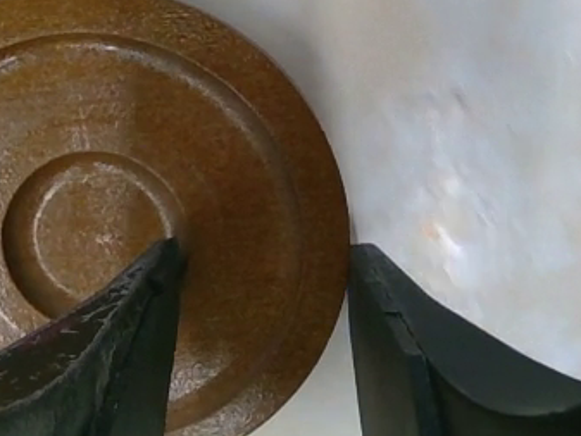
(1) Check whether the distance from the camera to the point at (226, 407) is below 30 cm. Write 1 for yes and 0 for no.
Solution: 1
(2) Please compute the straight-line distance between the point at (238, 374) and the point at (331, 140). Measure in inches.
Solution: About 2.2 in.
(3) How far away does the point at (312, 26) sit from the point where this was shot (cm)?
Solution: About 14.4 cm.
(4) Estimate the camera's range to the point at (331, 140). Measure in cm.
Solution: About 15.1 cm.
